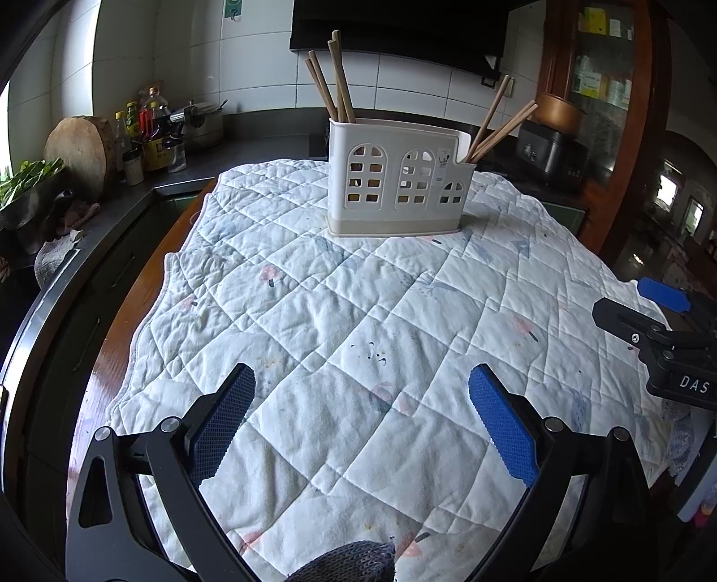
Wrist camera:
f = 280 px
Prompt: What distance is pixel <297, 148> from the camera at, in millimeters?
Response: 783 millimeters

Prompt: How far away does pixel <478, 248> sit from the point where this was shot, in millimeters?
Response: 356 millimeters

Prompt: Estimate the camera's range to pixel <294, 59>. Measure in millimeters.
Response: 781 millimeters

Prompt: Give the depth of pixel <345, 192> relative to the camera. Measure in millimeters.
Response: 309 millimeters

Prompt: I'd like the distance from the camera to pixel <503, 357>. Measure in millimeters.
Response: 219 millimeters

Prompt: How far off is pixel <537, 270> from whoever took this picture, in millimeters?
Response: 335 millimeters

